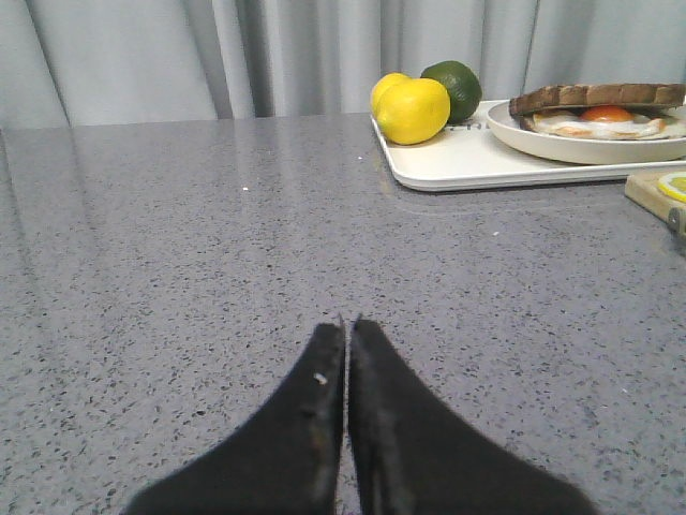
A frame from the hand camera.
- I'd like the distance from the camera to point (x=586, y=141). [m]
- Estimated at 0.421 metres.
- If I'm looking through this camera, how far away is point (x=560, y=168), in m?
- Looks like 0.416 metres.
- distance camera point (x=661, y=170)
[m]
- Estimated at 0.421 metres.
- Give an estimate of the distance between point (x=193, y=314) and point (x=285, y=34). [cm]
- approx 49.5 centimetres
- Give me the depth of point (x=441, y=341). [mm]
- The camera is 245 millimetres from point (x=441, y=341).
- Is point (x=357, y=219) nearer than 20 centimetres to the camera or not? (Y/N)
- N
